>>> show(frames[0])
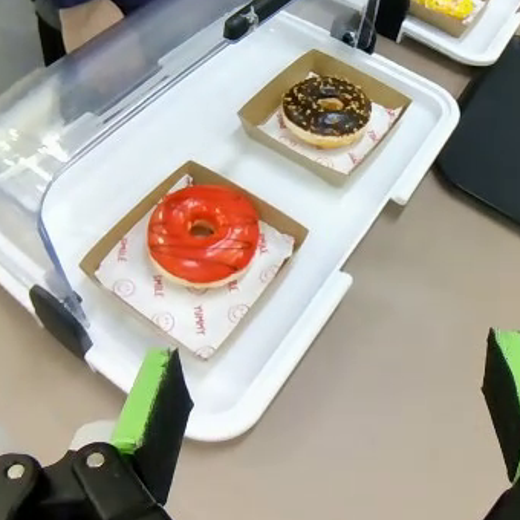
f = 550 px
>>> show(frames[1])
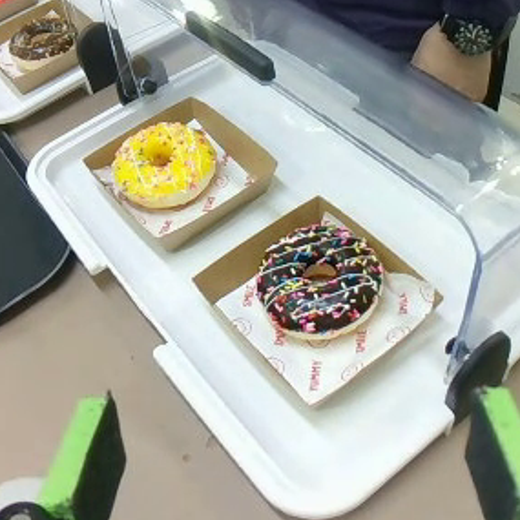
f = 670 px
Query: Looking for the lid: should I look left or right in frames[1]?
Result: right
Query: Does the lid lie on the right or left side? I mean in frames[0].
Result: left
